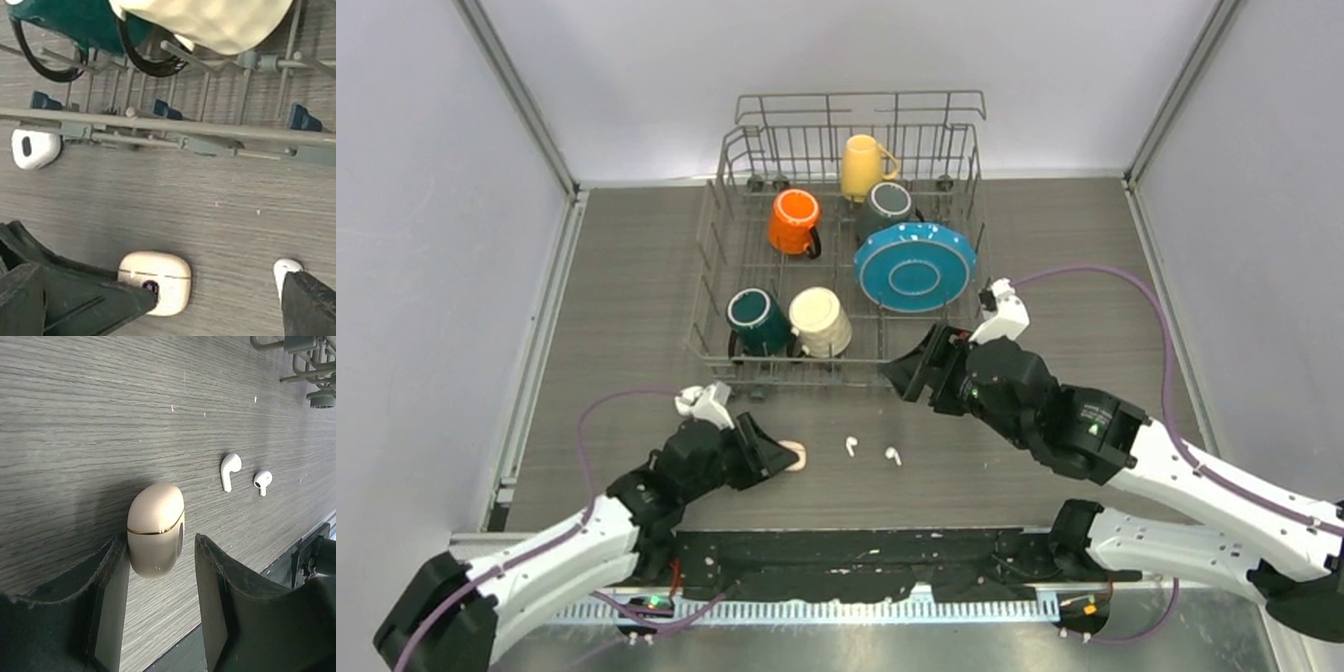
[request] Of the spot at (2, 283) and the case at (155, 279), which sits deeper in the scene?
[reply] case at (155, 279)
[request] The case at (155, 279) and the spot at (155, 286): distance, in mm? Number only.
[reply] 5
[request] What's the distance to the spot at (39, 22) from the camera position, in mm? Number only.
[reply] 381
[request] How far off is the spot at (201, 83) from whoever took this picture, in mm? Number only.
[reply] 427
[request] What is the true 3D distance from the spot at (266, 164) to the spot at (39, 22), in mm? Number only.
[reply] 178
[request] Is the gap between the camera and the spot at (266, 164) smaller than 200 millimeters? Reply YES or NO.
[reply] NO
